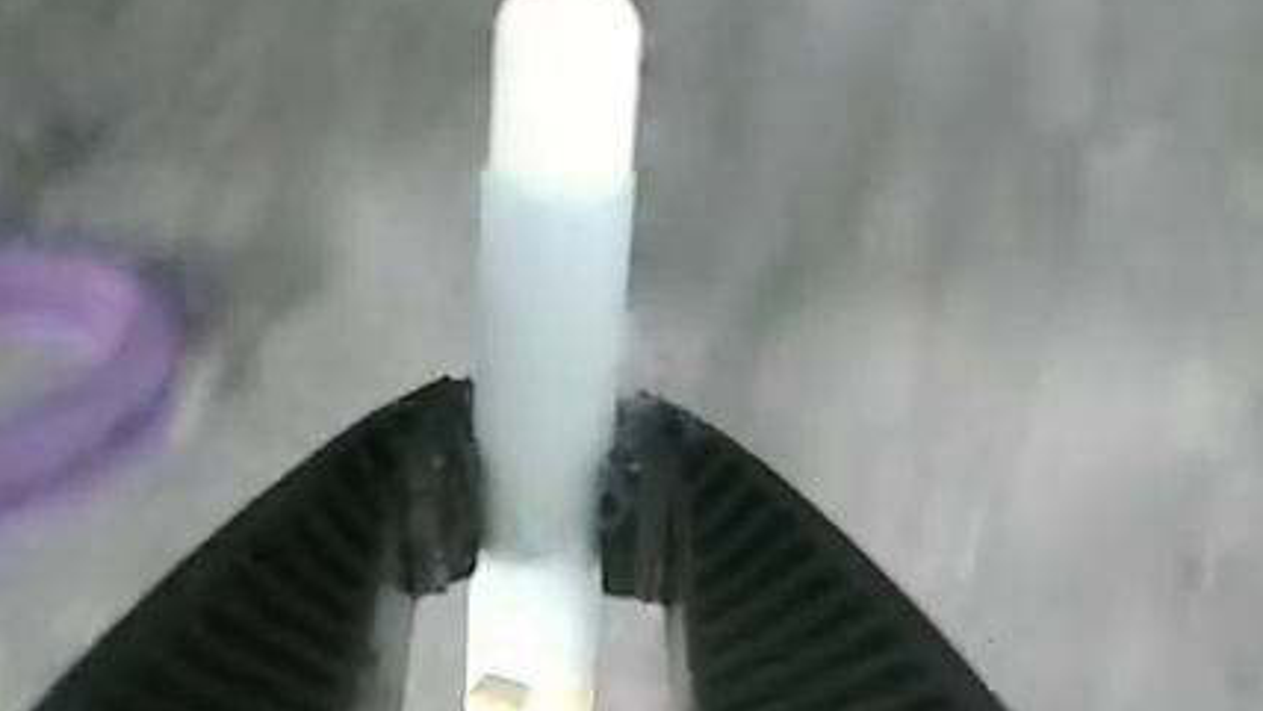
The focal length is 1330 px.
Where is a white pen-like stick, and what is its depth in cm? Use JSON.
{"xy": [568, 33], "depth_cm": 10.6}
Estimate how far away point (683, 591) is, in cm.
10.8
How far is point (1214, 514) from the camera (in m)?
0.17
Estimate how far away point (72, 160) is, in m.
0.14
